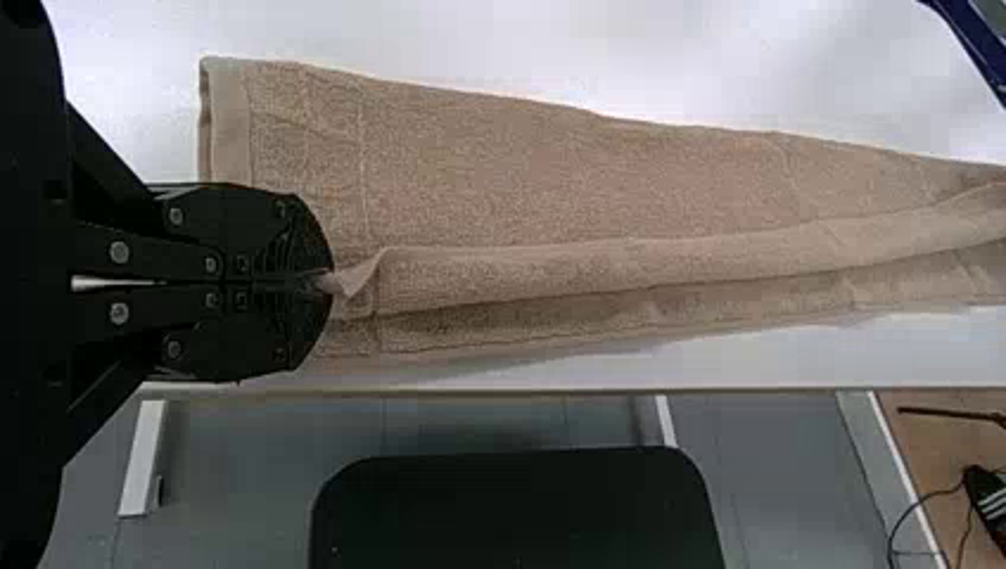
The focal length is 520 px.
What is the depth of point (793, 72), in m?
0.513
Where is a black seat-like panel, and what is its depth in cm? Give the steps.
Pixel: (516, 508)
Opposite edges: (314, 507), (710, 507)
Size in pixels = 710 - 314 = 396 px
Actual size ≈ 57.4 cm
Distance = focal length * actual size / size in pixels = 520 * 57.4 / 396 = 75.4 cm
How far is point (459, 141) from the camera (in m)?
0.297
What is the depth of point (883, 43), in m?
0.654
